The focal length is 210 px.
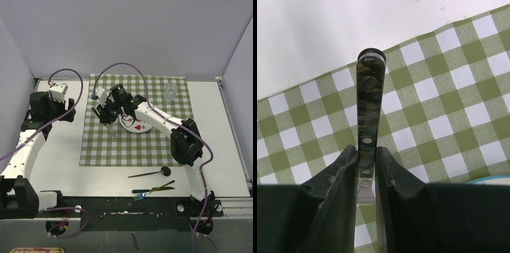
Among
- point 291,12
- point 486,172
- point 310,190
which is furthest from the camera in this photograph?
point 291,12

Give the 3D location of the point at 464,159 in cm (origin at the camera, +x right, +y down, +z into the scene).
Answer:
(9.9, 4.0, 25.9)

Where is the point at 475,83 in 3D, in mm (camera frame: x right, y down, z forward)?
(113, -53, 262)

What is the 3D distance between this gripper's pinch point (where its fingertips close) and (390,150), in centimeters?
11.8

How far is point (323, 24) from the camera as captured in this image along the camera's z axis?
27.5 cm

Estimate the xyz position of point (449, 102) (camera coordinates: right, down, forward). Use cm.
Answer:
(8.2, -3.1, 26.3)

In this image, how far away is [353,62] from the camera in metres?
0.27

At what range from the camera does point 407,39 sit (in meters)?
0.27

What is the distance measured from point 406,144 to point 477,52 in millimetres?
145

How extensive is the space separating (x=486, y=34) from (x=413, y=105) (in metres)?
0.13

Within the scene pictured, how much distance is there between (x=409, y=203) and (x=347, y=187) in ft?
0.12

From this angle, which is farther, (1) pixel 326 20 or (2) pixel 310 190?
(1) pixel 326 20

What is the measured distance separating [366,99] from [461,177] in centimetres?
20.6

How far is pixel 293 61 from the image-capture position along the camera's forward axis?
27.6 centimetres

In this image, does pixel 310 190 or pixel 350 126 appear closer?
pixel 310 190

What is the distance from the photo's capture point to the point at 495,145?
10.17 inches

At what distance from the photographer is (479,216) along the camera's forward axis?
0.03m

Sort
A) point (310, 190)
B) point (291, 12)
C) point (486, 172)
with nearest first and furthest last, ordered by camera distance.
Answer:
point (310, 190), point (486, 172), point (291, 12)

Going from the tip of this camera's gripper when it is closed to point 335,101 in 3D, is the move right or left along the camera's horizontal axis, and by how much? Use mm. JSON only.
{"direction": "left", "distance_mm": 51}

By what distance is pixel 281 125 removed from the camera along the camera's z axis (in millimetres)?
274

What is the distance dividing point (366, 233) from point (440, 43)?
261mm

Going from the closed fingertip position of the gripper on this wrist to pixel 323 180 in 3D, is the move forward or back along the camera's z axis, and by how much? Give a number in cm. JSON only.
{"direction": "back", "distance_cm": 6.7}

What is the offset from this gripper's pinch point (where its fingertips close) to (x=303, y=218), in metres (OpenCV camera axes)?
(-0.002, -0.001, -0.113)

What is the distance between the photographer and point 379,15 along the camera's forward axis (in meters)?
0.27

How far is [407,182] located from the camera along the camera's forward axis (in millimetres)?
82

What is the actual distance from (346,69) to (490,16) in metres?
0.19
